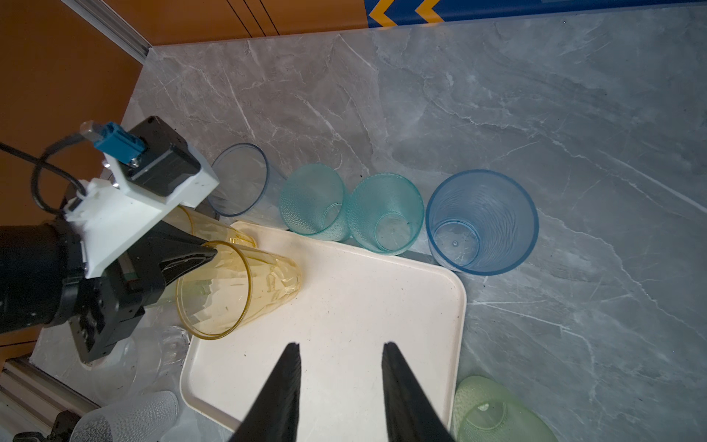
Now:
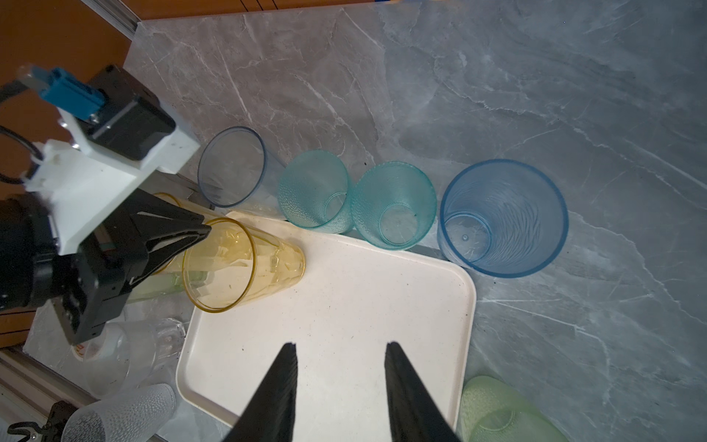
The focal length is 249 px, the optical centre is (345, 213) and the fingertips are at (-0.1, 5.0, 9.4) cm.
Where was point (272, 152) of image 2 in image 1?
[274, 166]
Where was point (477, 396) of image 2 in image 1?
[468, 394]
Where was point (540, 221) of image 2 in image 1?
[517, 225]
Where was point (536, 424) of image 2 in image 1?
[527, 422]
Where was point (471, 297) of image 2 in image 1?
[462, 299]
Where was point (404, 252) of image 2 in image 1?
[398, 258]
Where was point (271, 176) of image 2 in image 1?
[273, 188]
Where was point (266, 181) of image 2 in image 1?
[268, 192]
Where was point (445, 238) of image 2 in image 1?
[434, 244]
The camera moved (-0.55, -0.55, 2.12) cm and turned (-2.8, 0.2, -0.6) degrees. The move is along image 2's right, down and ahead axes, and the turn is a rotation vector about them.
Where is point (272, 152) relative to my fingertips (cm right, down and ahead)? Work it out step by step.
Same point in image 1: (274, 166)
Lens distortion: small
Without the rotation = (274, 166) rotated by (2.8, -0.2, 0.6) degrees = (273, 152)
Shift in x = 273 - 272 = 1 px, too small to triangulate
Depth by eye: about 27.0 cm
Right of the camera: about -7.9 cm
Down from the camera: about -6.2 cm
From the fingertips = (right, down, depth) - fingertips = (-7.9, -6.2, 27.0) - (-0.1, 5.0, 9.4) = (-7.8, -11.2, 17.6) cm
Between the fingers? no
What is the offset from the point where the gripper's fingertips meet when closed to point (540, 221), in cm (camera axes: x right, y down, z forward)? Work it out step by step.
Same point in image 1: (517, 225)
Lens distortion: small
Without the rotation = (517, 225) rotated by (2.8, -0.2, 0.6) degrees = (515, 215)
Shift in x = 515 - 540 = -25 px
Pixels from centre = 515 - 345 = 170 px
Depth = (focal length * move right - pixels from centre * move ahead) / shift = (249 * (-0.55) - 170 * 2.12) / (-25) = (-136.95 - 360.4) / (-25) = -497.35 / (-25) = 19.9 cm
Right of the camera = (x - centre x) * depth / focal length = (540 - 345) * 19.9 / 249 = 15.6 cm
Down from the camera = (y - centre y) * depth / focal length = (221 - 213) * 19.9 / 249 = 0.6 cm
From the fingertips = (right, down, depth) - fingertips = (15.6, 0.6, 19.9) - (-0.1, 5.0, 9.4) = (15.7, -4.4, 10.5) cm
Between the fingers? no
